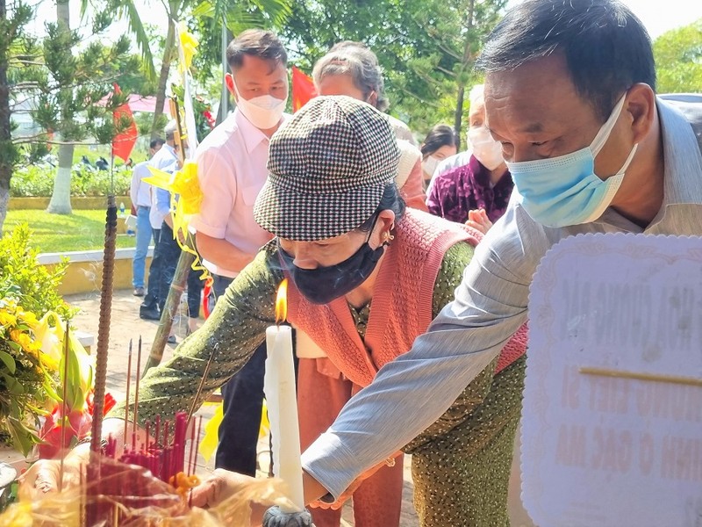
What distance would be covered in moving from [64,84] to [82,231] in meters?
7.63

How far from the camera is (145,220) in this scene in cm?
871

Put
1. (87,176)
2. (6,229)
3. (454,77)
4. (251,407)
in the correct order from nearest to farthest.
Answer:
(251,407) < (6,229) < (454,77) < (87,176)

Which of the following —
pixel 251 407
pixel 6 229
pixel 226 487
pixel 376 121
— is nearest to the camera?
pixel 226 487

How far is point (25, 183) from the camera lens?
51.2ft

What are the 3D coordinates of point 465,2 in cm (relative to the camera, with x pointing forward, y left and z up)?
(1245, -166, 378)

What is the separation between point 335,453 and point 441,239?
1.91ft

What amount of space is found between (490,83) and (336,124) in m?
0.45

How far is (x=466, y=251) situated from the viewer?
1.84m

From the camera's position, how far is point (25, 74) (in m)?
5.80

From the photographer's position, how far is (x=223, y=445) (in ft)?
9.85

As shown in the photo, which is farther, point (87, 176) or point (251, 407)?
point (87, 176)

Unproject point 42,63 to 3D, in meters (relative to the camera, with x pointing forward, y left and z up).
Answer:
(5.98, 2.14, 1.39)

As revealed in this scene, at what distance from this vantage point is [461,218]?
3.24m

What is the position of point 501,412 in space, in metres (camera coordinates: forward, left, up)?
(1.84, -0.32, -0.32)

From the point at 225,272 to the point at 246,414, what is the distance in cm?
60

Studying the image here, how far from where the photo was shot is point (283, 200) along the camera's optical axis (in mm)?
1723

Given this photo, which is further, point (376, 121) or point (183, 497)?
point (376, 121)

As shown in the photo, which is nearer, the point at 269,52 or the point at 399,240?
the point at 399,240

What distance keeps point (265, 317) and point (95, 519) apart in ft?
3.13

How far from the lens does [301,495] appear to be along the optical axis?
3.53ft

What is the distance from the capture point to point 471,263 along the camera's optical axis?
1.52 meters

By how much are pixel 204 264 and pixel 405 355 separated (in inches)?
83.7
